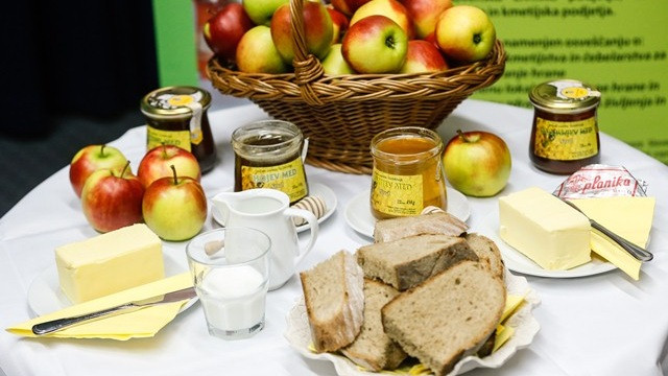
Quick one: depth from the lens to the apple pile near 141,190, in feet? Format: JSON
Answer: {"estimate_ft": 4.8}
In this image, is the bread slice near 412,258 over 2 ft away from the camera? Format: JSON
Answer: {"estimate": true}
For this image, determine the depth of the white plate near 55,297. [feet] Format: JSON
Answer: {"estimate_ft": 4.3}
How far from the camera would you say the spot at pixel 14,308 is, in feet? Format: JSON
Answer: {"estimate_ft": 4.3}
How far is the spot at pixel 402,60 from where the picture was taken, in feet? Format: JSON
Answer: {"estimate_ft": 5.0}
